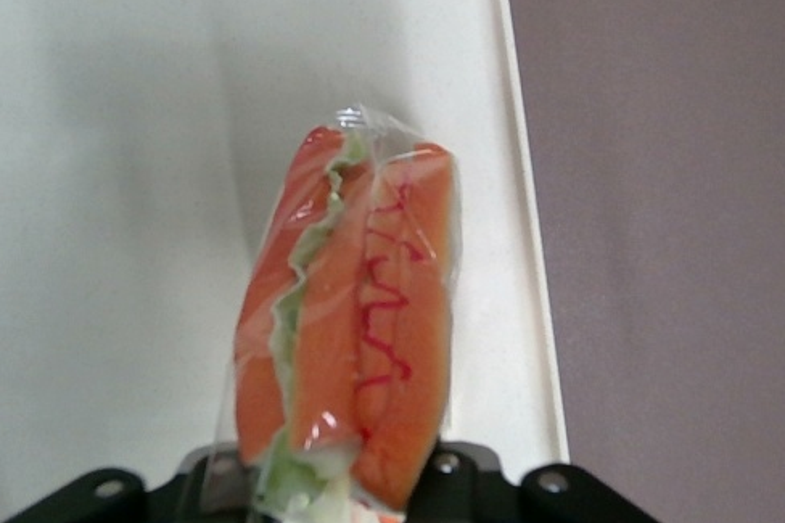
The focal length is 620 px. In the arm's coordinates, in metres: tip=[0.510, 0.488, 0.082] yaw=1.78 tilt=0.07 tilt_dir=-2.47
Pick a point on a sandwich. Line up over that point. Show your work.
Sandwich: pixel (348, 311)
Spot straight below the gripper: (354, 410)
Offset right in the picture ≈ 0.001 m
Offset up in the picture ≈ 0.030 m
Picture right, in the arm's axes = (cos(yaw), sin(yaw)) = (cos(1.78), sin(1.78)) = (-0.208, 0.978)
Picture up, in the arm's axes = (-sin(yaw), cos(yaw)) = (-0.978, -0.208)
Move = offset right × picture right + offset up × picture up = 0.001 × (-0.208, 0.978) + 0.030 × (-0.978, -0.208) = (-0.030, -0.005) m
Target = tip + move = (0.510, 0.488) + (-0.030, -0.005) = (0.480, 0.483) m
Distance to move = √((-0.030)² + (-0.005)²) = 0.030 m
Lined up already (within 0.02 m)? 0.030 ≥ 0.02, so no
